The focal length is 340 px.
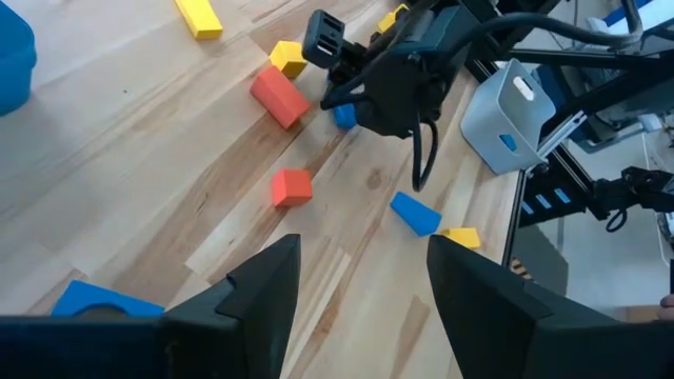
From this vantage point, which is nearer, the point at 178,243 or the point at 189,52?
the point at 178,243

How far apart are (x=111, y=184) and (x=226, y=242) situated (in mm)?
105

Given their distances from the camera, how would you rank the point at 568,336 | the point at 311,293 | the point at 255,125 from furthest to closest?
the point at 255,125 → the point at 311,293 → the point at 568,336

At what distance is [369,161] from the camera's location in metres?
0.45

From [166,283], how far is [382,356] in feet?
0.75

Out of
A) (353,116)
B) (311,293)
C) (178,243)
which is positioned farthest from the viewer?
(353,116)

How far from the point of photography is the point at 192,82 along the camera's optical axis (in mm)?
349

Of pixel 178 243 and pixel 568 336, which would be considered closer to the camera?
pixel 568 336

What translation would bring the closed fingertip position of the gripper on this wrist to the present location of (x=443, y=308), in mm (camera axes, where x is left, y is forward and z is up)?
(-19, -15, -13)

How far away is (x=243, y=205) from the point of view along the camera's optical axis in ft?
1.10

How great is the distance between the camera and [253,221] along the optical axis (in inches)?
13.12

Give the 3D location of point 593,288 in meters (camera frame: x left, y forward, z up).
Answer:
(-2.056, 2.732, -0.780)

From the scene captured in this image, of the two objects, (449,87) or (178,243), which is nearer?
(449,87)

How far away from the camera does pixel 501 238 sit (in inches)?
21.92

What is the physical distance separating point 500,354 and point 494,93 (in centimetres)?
58.4

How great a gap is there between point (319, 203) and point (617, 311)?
3.50 metres

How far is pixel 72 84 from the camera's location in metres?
0.29

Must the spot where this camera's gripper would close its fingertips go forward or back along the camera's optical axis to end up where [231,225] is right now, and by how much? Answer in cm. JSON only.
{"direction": "forward", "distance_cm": 21.0}

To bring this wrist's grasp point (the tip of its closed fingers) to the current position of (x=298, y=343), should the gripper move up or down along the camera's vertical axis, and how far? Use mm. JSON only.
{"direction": "down", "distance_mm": 121}

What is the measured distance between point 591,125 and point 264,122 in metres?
2.50

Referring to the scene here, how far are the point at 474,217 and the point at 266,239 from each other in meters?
0.35

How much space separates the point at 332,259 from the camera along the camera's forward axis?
36.8 cm

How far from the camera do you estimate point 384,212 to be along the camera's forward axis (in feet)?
1.43

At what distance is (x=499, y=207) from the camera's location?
0.58m

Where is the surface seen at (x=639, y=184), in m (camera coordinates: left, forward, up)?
(-0.649, 0.729, 0.017)

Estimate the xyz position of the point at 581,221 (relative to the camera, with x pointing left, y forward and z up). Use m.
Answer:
(-2.173, 3.028, -0.259)

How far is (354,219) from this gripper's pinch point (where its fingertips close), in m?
0.29
